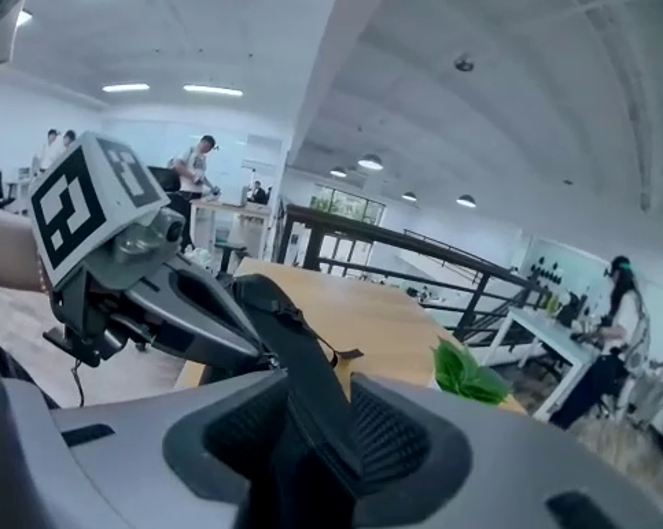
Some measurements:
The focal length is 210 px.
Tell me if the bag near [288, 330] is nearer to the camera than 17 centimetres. no
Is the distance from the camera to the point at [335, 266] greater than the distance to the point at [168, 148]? no
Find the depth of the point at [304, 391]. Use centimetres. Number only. 20.6
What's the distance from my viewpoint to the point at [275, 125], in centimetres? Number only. 416.6
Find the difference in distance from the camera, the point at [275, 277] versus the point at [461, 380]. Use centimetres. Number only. 48.8
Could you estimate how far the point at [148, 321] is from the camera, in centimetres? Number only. 9.8
